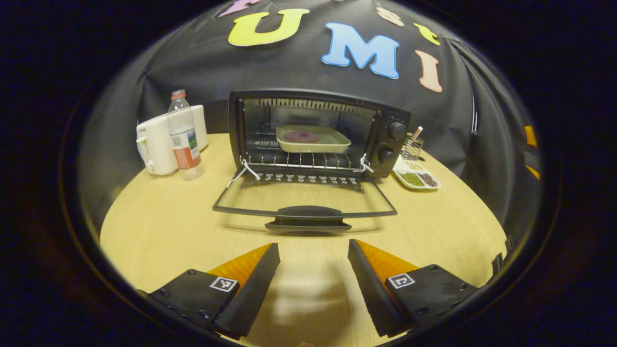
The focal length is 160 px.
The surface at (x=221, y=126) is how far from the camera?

It's 541mm away.

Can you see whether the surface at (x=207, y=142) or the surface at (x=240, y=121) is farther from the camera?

It would be the surface at (x=207, y=142).

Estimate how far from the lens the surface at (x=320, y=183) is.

Maybe 313mm.

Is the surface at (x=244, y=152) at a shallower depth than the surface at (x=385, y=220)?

no

